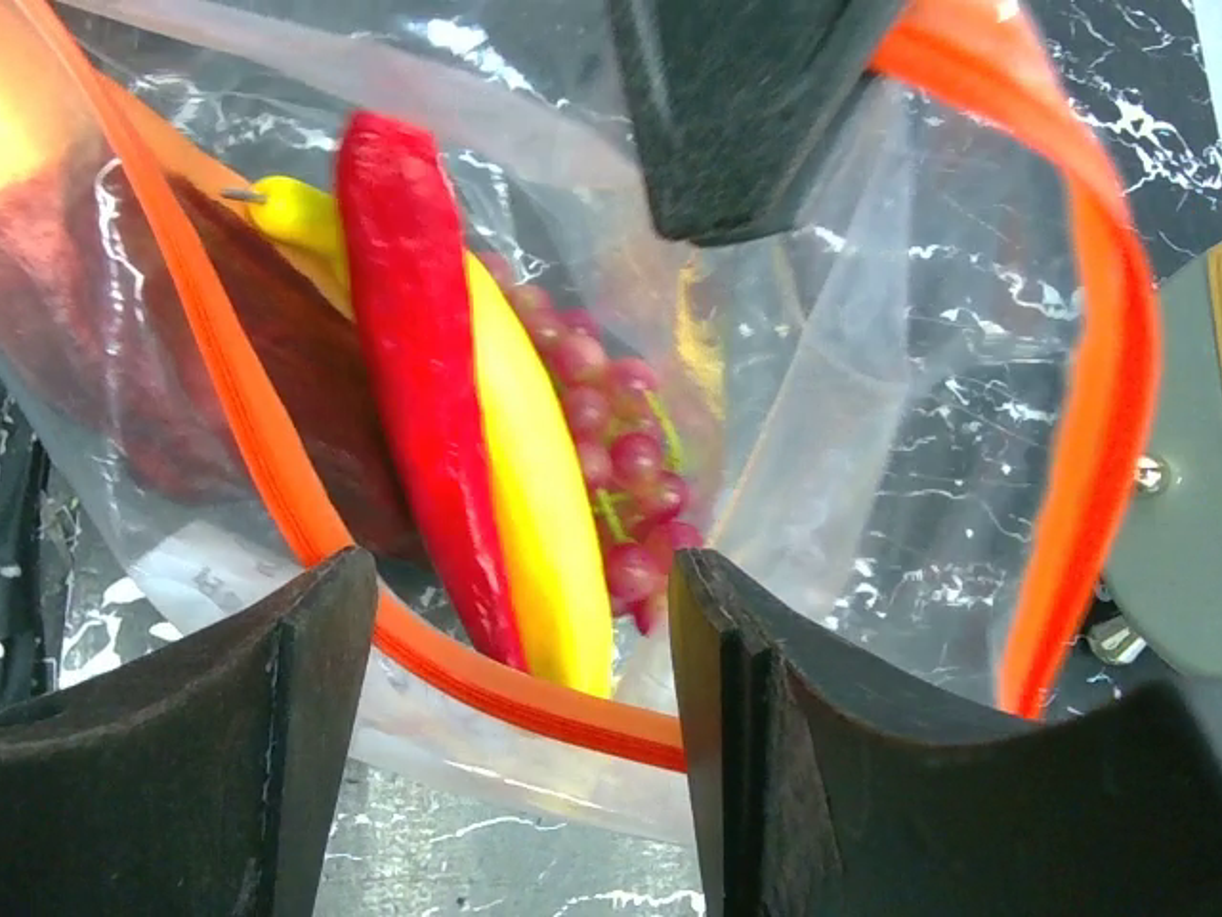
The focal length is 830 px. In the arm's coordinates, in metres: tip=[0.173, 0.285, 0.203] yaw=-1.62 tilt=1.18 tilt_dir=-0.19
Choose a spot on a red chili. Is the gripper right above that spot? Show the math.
Red chili: at (394, 191)
Where the gripper would land: (370, 636)
Offset right in the picture ≈ -0.019 m (measured parallel to the ground, though from here the point appears right of the landing spot)
Offset up in the picture ≈ 0.104 m
Picture right, in the arm's axes = (cos(yaw), sin(yaw)) = (cos(-1.62), sin(-1.62)) = (-0.049, -0.999)
Picture up, in the arm's axes = (-sin(yaw), cos(yaw)) = (0.999, -0.049)
Move = offset right * picture right + offset up * picture up = -0.019 * (-0.049, -0.999) + 0.104 * (0.999, -0.049) = (0.105, 0.014) m
Target = tip + move = (0.173, 0.285) + (0.105, 0.014) = (0.278, 0.299) m
Distance to move = sqrt(0.105^2 + 0.014^2) = 0.106 m
Lined up (within 0.02 m)? 0.106 >= 0.02, so no
